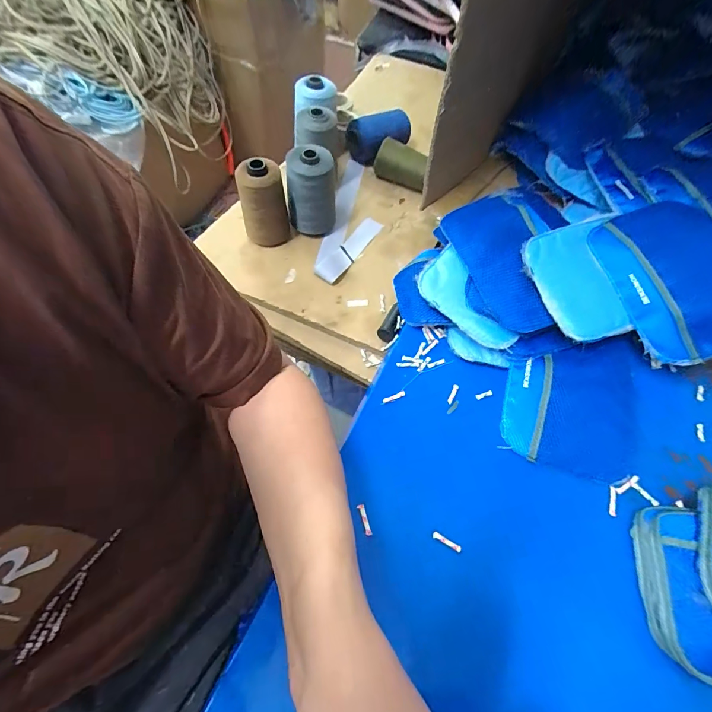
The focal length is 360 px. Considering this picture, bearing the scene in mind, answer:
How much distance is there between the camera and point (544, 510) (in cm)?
39.0

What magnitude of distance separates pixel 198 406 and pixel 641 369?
0.52m

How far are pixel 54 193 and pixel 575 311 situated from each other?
0.49 metres

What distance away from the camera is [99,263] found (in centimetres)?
19.6

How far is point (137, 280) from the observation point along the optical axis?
0.21 m

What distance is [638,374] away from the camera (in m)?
0.46

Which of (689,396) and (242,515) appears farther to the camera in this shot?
(689,396)

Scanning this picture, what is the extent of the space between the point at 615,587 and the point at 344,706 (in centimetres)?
33.9

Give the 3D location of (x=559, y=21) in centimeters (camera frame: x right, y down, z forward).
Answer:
(25.5, -42.0, 45.7)

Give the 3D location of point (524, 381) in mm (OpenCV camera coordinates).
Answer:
(201, 31, 435)

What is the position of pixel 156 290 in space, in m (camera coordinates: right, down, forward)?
(-0.120, -0.040, 0.220)

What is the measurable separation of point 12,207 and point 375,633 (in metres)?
0.26

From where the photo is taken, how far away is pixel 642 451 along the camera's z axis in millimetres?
413

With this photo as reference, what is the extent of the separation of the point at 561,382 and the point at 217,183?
4.958 feet

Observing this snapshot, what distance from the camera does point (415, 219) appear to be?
60.9 cm

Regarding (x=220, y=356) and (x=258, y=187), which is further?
(x=258, y=187)

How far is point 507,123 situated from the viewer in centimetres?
56.9

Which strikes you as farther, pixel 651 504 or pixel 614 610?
pixel 651 504

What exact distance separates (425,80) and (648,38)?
1.194ft

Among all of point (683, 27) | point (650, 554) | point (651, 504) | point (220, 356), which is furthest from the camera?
point (683, 27)

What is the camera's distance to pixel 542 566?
37.4 centimetres

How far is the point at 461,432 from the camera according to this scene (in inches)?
16.43

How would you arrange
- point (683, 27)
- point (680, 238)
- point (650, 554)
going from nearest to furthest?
point (650, 554), point (680, 238), point (683, 27)
